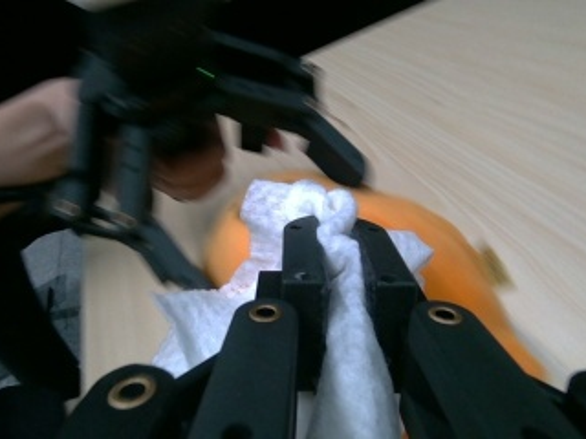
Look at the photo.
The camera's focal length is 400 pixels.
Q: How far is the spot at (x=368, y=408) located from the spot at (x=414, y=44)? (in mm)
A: 490 millimetres.
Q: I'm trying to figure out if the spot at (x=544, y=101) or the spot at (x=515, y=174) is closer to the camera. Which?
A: The spot at (x=515, y=174).
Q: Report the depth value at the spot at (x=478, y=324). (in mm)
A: 65 millimetres.
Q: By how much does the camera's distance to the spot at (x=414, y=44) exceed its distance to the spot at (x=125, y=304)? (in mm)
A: 186 millimetres.
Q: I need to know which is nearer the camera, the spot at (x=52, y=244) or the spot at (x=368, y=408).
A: The spot at (x=368, y=408).
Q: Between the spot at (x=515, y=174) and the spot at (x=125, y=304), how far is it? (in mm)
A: 289 millimetres.
